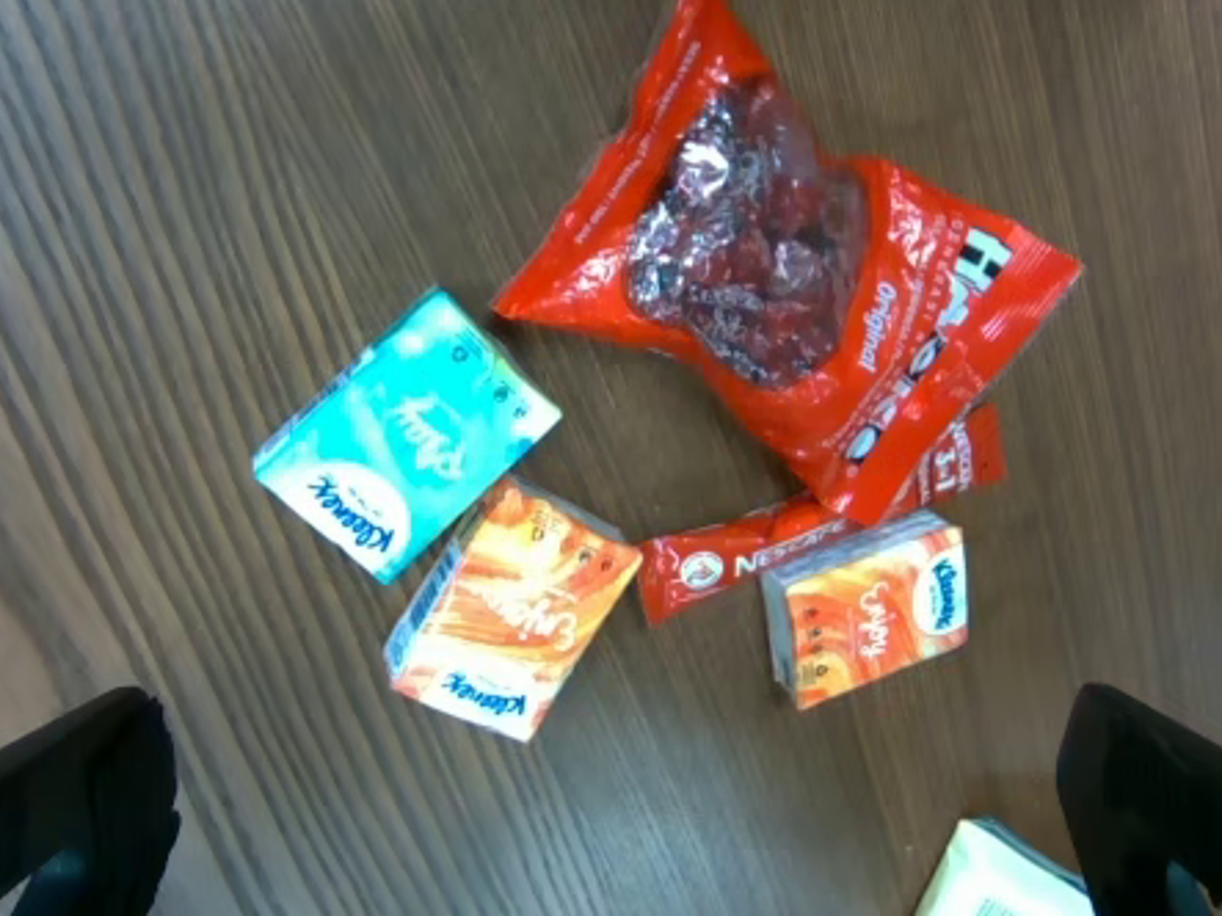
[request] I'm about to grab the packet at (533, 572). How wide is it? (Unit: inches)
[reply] 2.1 in.
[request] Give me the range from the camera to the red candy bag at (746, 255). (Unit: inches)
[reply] 10.3 in.
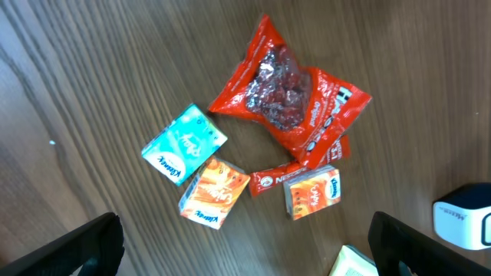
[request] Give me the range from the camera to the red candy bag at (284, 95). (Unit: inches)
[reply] 10.5 in.
